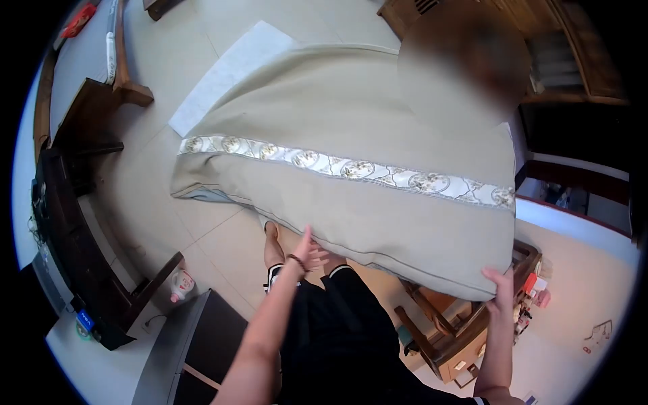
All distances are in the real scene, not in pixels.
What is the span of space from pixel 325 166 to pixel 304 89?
0.505 meters

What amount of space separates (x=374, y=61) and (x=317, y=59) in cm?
29.5

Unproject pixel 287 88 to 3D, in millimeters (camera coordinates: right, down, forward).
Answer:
(-221, -578, 979)

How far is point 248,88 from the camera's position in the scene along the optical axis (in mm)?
928

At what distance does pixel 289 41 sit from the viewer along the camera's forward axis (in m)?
1.077

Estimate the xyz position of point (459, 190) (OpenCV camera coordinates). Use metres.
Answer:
(0.356, -0.019, 0.488)

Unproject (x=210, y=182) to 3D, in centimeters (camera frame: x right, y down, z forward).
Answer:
(-70.2, -9.0, 108.4)

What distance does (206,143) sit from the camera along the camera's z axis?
3.318ft

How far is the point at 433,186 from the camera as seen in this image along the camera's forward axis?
533 mm

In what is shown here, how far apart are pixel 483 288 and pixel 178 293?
1569 millimetres

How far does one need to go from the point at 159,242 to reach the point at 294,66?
1.577 metres

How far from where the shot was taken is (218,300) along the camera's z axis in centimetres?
130.2

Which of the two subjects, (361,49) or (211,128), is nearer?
(361,49)

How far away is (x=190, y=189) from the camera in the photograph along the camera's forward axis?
1.094m

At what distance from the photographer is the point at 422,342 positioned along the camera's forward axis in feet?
4.629

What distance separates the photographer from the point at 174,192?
1.090 m

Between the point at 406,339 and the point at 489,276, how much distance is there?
1.762 m

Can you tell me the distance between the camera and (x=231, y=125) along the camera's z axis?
1006 mm

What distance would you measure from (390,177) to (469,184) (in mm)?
249
